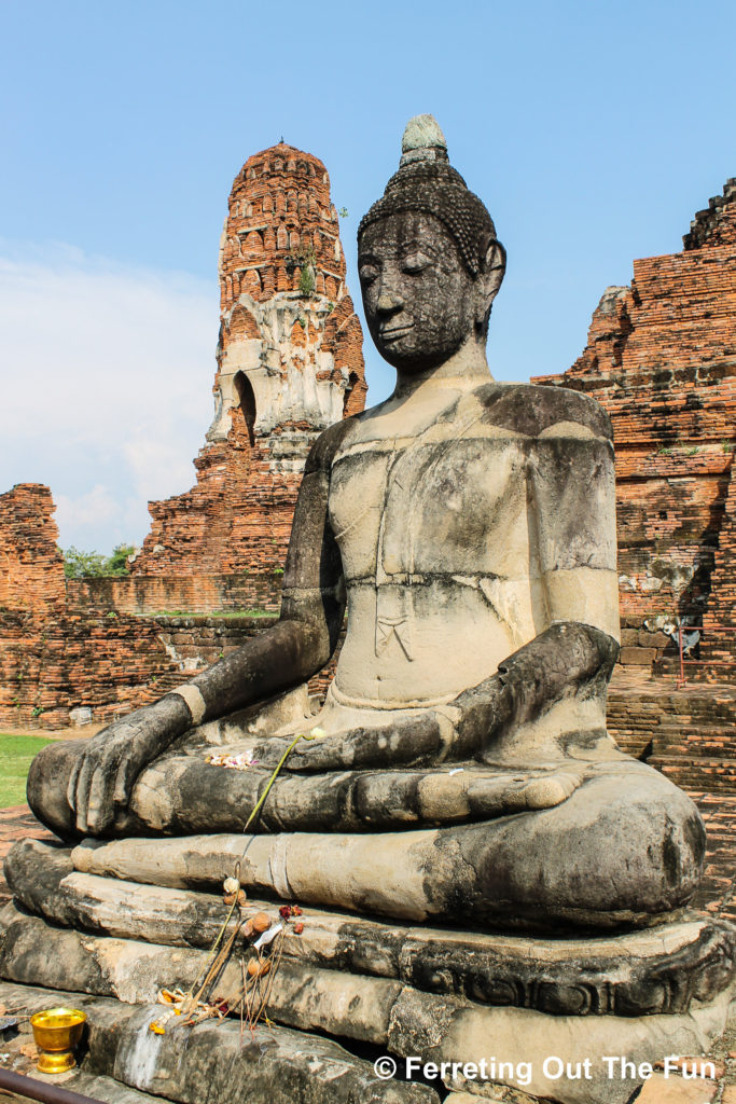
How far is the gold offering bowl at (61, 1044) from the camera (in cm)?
268.4
